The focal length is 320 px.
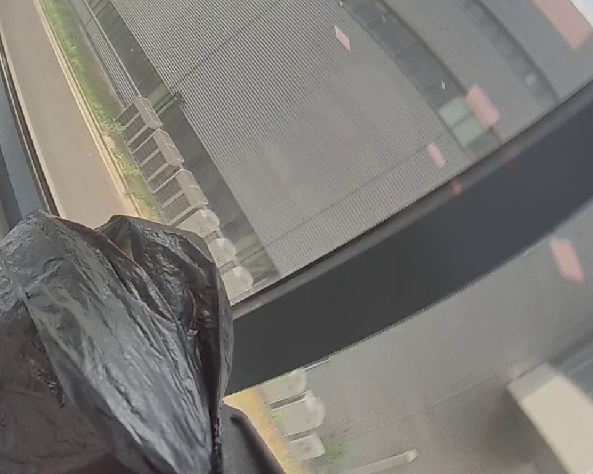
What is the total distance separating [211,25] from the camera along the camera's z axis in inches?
17.96

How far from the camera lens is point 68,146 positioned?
502mm

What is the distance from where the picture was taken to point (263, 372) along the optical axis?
0.263 metres

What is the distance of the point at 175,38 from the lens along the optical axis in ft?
1.537

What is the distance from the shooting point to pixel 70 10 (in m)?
0.510

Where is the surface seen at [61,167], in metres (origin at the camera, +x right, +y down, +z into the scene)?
(-0.450, -0.144, 0.504)

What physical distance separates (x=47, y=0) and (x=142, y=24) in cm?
36.4

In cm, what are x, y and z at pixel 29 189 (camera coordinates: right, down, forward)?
(-49.5, -9.9, 46.2)

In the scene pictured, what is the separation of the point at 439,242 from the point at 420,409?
337 millimetres

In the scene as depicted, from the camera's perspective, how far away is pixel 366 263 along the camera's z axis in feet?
0.806

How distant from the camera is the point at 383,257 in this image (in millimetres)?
243

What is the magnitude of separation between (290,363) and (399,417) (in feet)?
1.000

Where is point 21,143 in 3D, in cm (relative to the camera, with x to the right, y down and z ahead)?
(-55.5, -21.0, 48.8)

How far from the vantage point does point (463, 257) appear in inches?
9.21

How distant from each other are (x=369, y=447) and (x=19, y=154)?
0.843 m

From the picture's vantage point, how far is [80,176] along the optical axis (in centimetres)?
49.7

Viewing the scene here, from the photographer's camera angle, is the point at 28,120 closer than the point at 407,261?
No

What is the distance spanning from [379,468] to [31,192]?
0.790 m

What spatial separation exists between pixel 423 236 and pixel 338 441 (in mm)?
401
